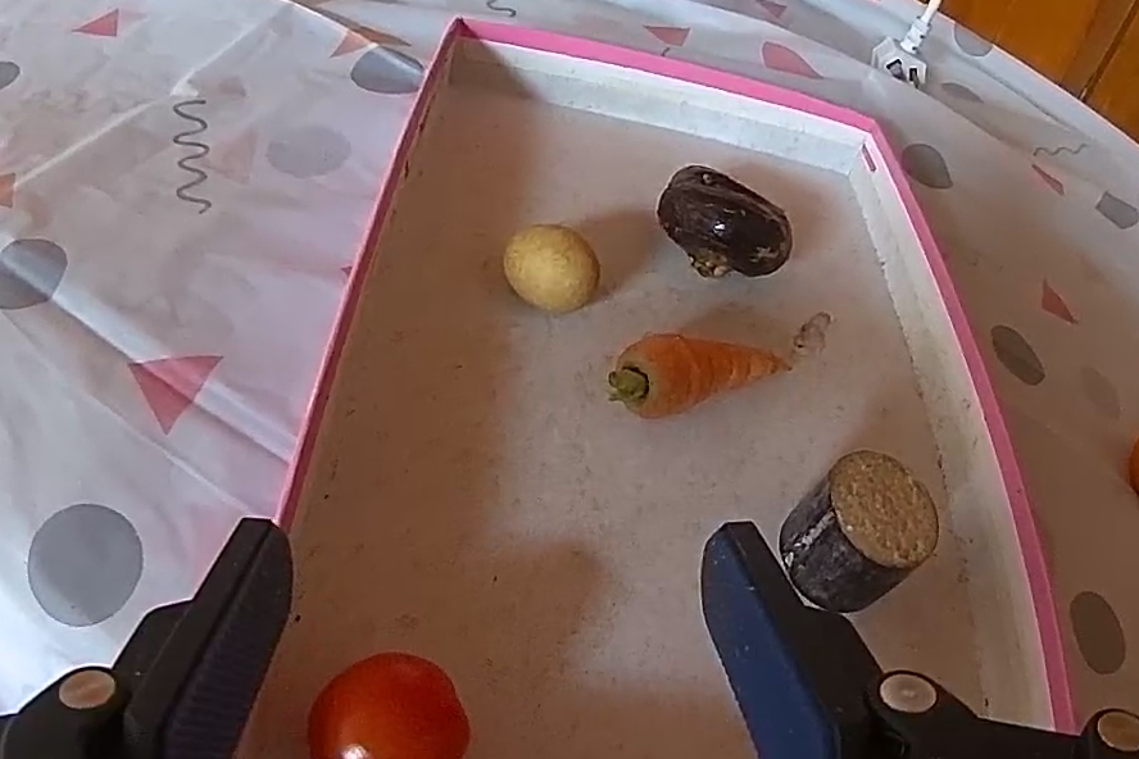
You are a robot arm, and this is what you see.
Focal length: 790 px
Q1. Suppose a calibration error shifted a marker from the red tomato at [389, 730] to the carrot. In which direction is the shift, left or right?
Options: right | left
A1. right

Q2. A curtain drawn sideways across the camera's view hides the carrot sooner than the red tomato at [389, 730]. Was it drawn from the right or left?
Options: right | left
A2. right

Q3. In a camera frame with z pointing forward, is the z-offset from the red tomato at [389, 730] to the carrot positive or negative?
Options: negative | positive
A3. positive

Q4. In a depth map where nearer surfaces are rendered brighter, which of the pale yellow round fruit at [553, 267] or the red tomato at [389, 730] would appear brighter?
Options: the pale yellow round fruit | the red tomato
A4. the red tomato

